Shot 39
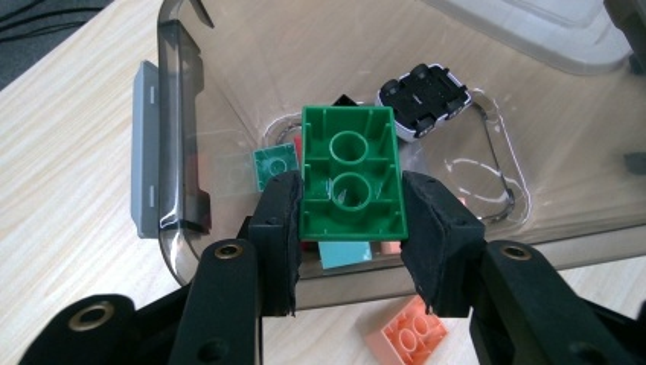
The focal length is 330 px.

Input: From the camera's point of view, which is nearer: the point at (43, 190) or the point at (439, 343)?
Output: point at (439, 343)
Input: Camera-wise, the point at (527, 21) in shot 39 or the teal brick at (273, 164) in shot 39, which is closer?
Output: teal brick at (273, 164) in shot 39
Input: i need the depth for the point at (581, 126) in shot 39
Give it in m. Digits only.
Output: 0.266
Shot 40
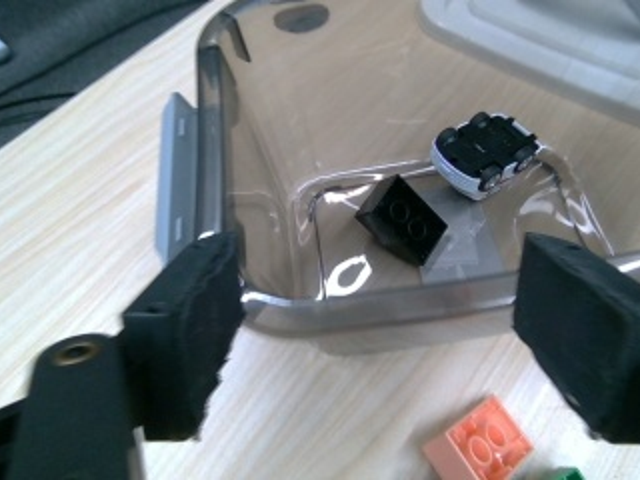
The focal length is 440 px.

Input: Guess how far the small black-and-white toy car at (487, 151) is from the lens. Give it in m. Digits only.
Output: 0.253
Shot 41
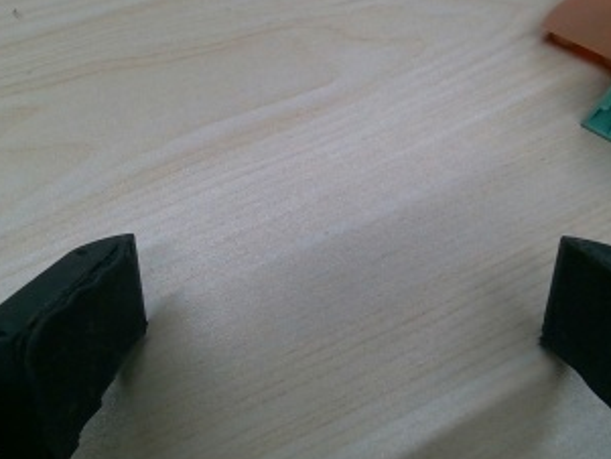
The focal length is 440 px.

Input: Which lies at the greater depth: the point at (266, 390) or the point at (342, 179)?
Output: point at (342, 179)
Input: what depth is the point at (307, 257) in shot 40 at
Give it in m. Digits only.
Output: 0.277
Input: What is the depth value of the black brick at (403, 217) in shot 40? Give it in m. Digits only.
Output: 0.256
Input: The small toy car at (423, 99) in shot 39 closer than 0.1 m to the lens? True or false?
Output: false
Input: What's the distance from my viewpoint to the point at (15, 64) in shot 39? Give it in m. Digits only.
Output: 1.064
